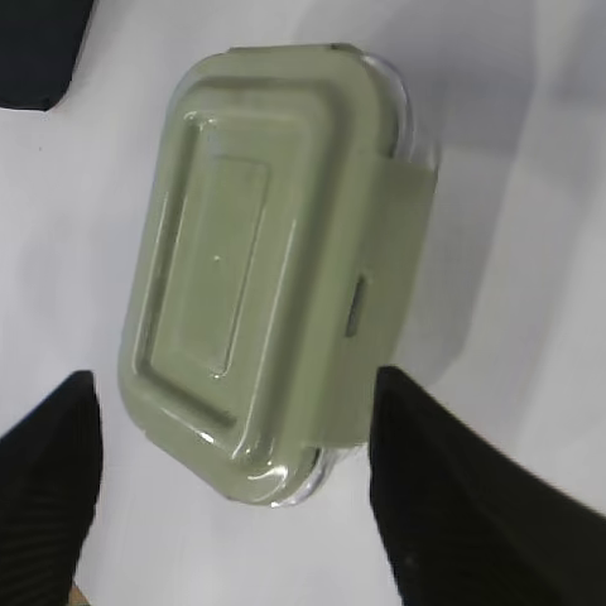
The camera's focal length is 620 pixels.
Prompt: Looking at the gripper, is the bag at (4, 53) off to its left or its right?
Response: For alignment with the bag at (4, 53), the direction of travel is left.

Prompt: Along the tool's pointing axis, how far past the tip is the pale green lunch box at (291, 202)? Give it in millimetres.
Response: To be level with the pale green lunch box at (291, 202), the gripper must still advance 76 mm.

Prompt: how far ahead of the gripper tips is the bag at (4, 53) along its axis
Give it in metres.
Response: The bag at (4, 53) lies ahead of the gripper tips, along the gripper axis, by 0.311 m.

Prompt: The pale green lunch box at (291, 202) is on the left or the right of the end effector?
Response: The pale green lunch box at (291, 202) lies to the gripper's right.

